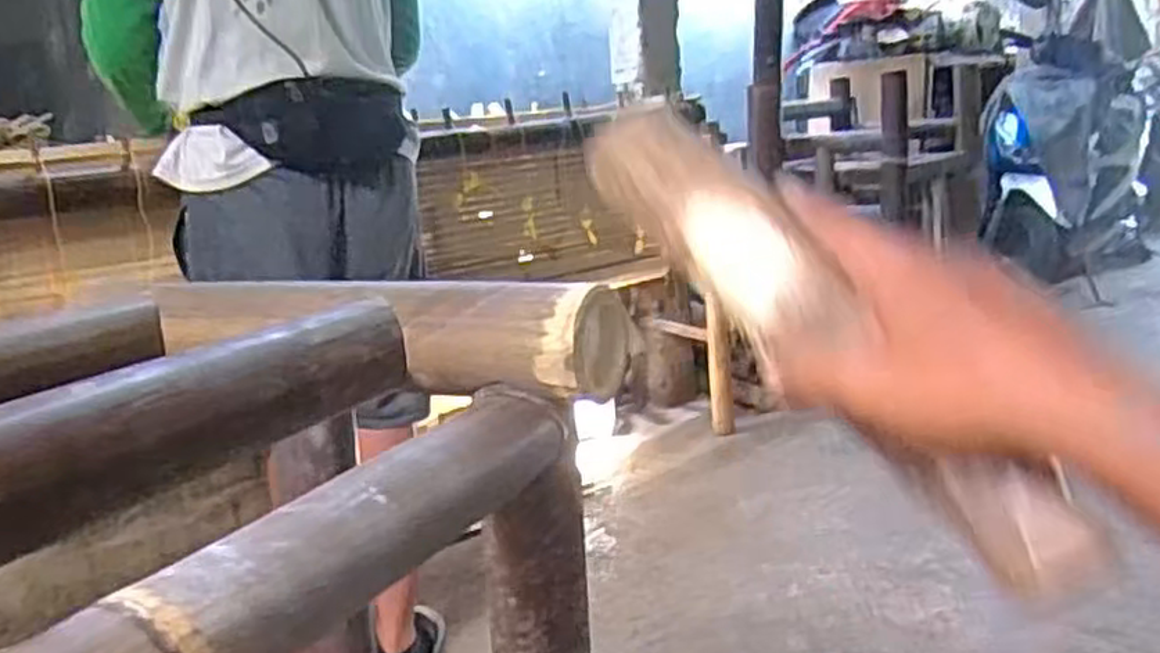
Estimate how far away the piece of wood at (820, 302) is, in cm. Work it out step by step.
Edge pixels: (615, 117), (1072, 591)
True size ≈ 28.3 cm
Size in the image = sqrt((1072 - 615)^2 + (591 - 117)^2) = 658 px
Focal length ≈ 940 px
Depth = focal length * true size / size in the image = 940 * 28.3 / 658 = 40.4 cm
